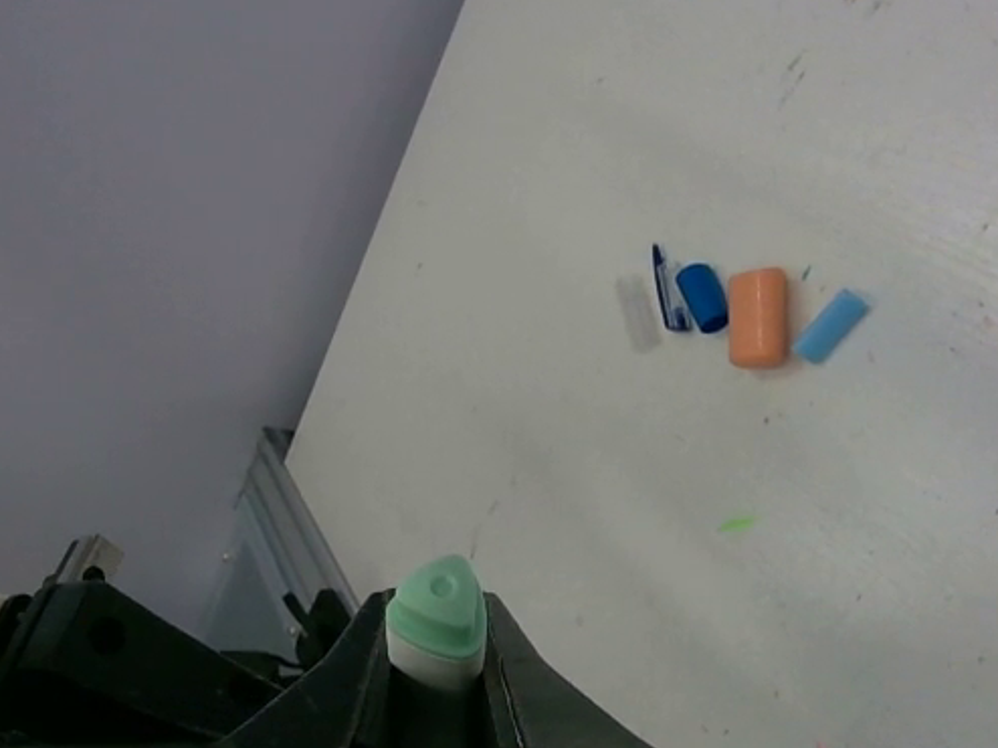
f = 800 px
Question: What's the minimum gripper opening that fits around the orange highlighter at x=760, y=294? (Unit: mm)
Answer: roughly 22mm

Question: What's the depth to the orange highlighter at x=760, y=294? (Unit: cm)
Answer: roughly 32.8cm

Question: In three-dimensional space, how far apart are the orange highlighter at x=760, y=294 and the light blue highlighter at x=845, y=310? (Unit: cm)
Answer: roughly 3.4cm

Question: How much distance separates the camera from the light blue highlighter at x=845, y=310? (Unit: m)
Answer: roughly 0.308m

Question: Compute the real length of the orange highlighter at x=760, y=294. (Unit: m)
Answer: roughly 0.041m

